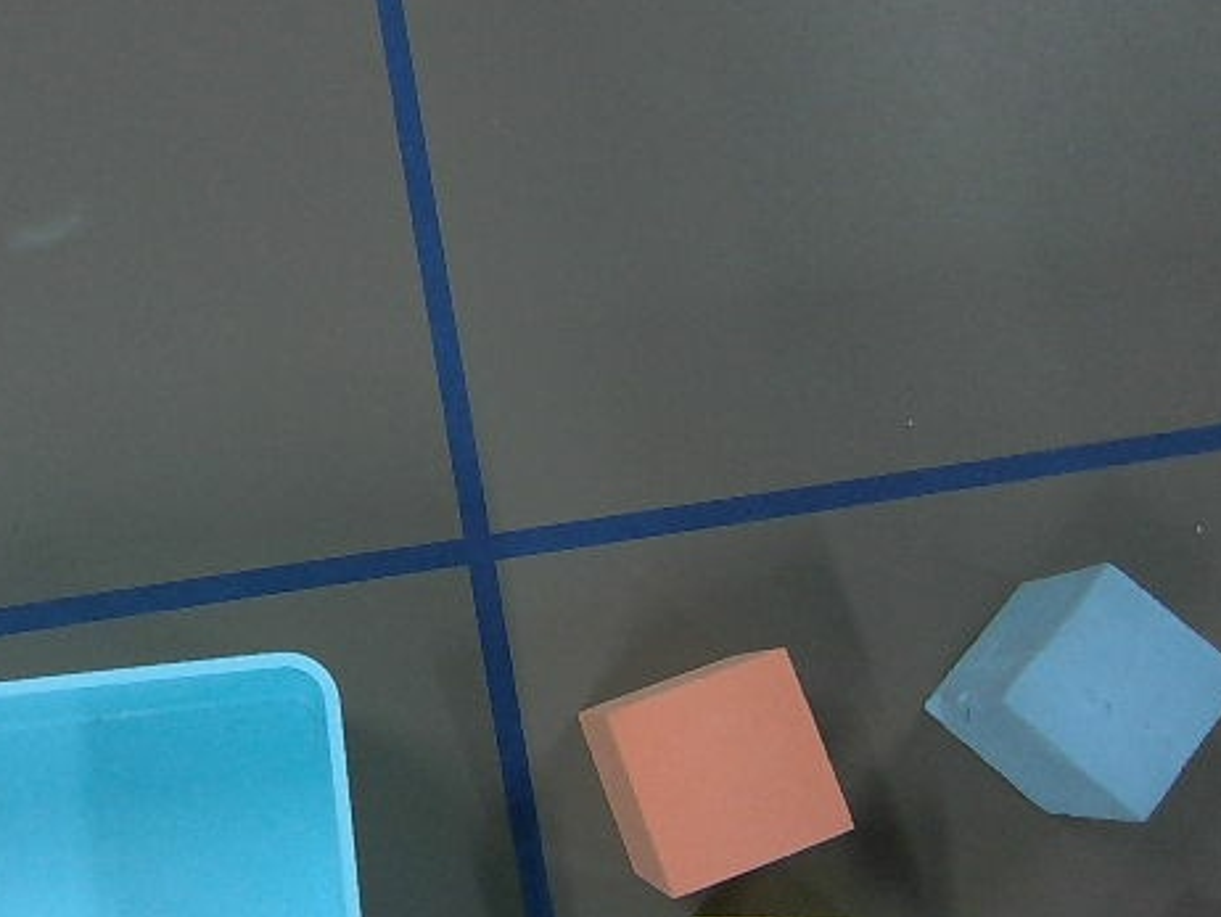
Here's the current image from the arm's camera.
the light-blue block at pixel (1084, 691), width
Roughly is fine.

8cm

